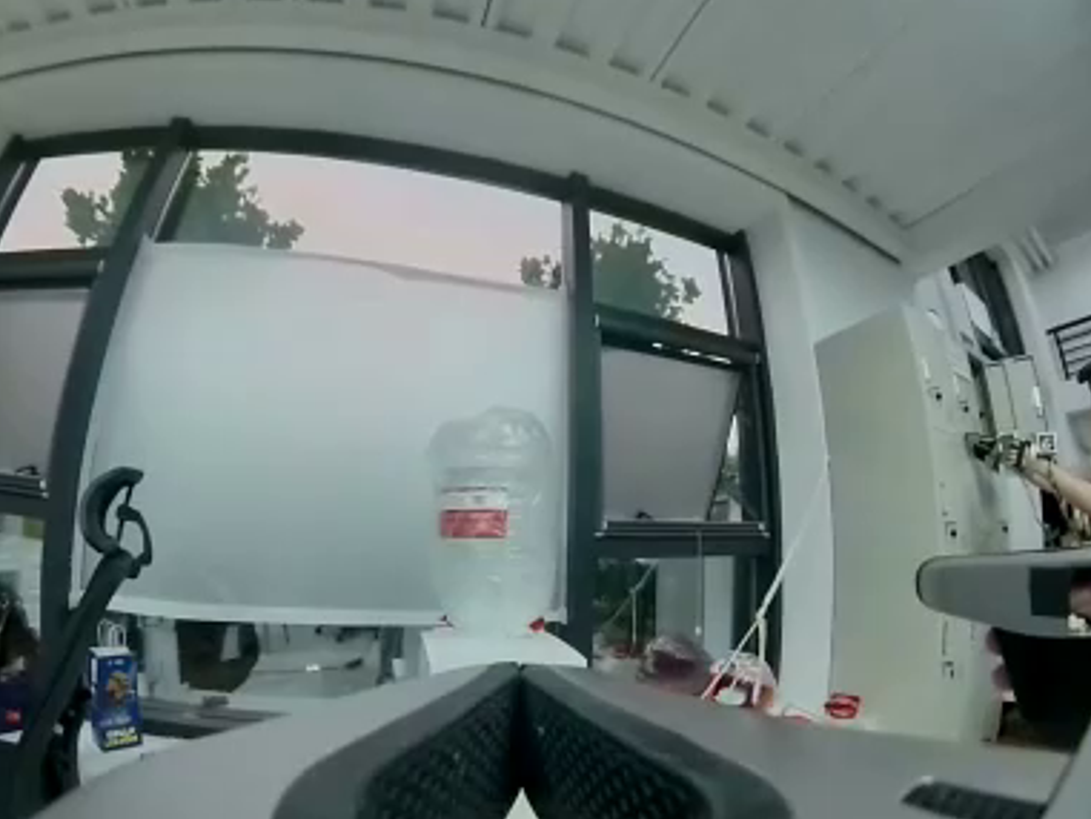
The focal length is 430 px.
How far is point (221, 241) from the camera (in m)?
1.297
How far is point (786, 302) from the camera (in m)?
1.648
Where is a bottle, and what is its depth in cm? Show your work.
Location: (493, 462)
Edge pixels: (490, 411), (500, 634)
Span in the image = √((500 − 490)² + (634 − 411)²) = 223 px
Physical span ≈ 43.8 cm
Depth = focal length × physical span ÷ span in the image = 430 × 43.8 ÷ 223 = 84.5 cm
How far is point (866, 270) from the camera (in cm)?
180.0
